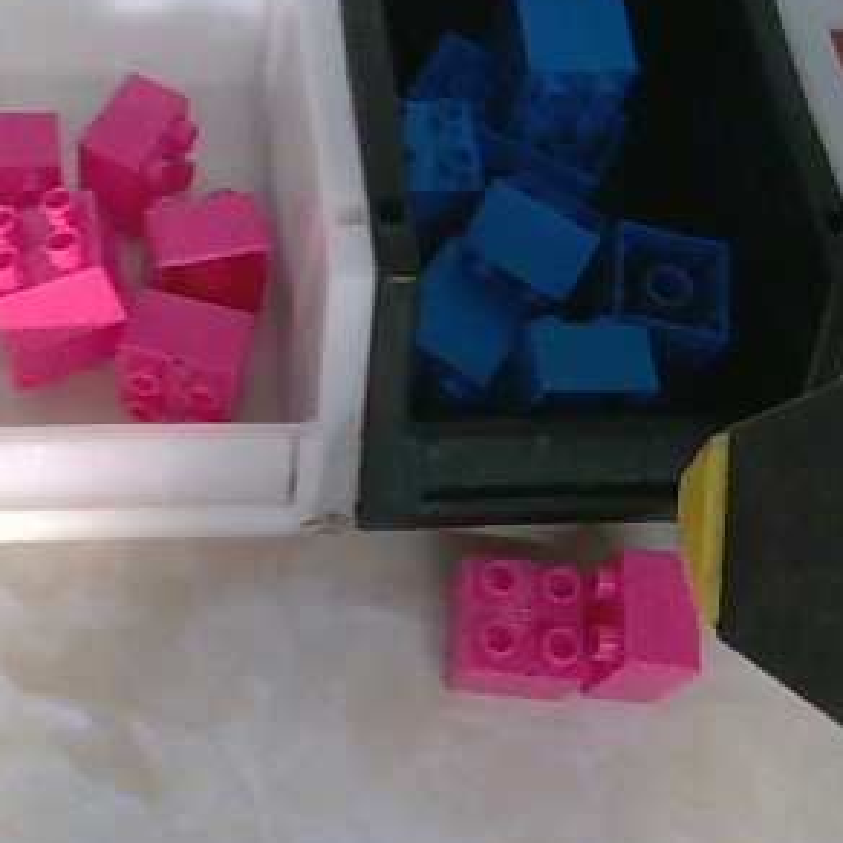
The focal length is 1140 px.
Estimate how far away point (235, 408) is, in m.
0.310
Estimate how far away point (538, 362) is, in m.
0.284
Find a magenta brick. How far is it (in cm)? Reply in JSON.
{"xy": [206, 246], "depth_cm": 30.6}
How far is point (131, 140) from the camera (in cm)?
31.7
